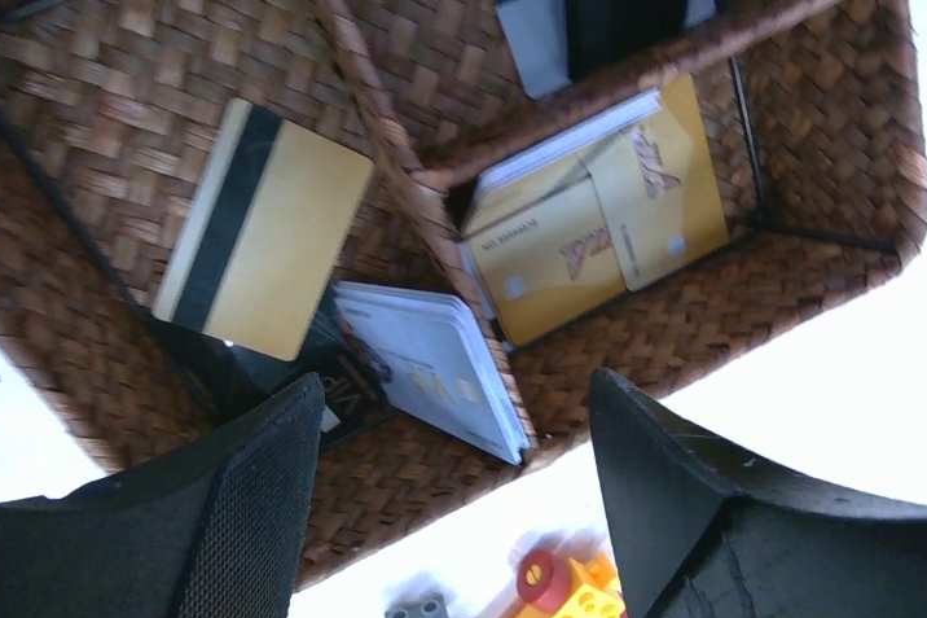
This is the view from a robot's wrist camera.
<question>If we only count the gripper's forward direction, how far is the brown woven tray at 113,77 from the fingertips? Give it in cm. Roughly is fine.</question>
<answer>10 cm</answer>
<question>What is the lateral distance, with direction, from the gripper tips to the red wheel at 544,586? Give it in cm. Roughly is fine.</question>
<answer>right 4 cm</answer>
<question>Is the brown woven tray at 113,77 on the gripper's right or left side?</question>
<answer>left</answer>
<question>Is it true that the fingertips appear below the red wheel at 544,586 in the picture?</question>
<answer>no</answer>
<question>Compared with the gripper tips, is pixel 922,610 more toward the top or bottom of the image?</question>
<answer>bottom</answer>
